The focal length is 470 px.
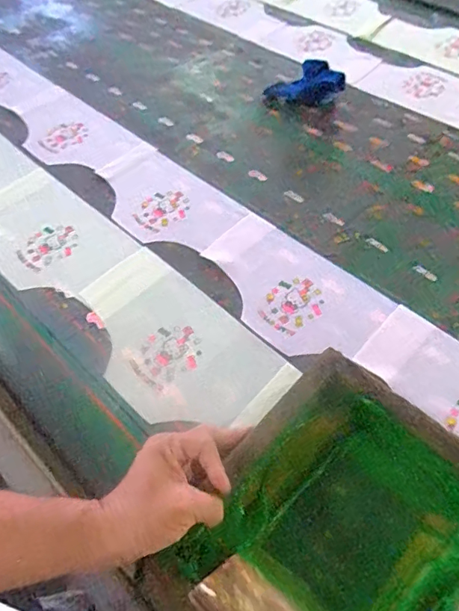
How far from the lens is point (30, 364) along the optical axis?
0.594 metres

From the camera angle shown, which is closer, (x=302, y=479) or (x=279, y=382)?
(x=302, y=479)

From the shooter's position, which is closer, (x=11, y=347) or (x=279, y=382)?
(x=279, y=382)

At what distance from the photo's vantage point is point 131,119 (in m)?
0.966

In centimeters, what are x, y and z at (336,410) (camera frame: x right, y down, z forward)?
(11.5, 11.3, 50.5)

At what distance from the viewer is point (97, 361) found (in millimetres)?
584

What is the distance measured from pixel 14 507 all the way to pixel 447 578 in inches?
15.31

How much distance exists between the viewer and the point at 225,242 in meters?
0.691

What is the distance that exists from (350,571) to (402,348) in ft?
0.849

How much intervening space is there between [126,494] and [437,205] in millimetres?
611

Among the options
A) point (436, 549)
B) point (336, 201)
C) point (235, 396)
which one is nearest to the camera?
point (436, 549)

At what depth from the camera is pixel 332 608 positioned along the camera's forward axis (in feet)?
1.423

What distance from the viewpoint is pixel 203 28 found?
1.137m

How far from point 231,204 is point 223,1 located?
0.826 m

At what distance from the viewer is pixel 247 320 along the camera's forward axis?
0.615 m

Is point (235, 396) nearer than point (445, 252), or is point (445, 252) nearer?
point (235, 396)

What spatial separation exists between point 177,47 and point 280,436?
0.906 m

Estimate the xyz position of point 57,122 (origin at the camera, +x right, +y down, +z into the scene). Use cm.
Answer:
(-33.2, -35.2, 90.6)

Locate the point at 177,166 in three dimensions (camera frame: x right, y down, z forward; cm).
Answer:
(-9.0, -24.1, 81.4)

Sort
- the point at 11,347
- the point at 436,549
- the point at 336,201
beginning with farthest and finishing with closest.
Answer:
the point at 336,201 > the point at 11,347 > the point at 436,549

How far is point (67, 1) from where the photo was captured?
49.68 inches

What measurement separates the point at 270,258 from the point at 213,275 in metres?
0.088

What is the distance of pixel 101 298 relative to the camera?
2.104 ft
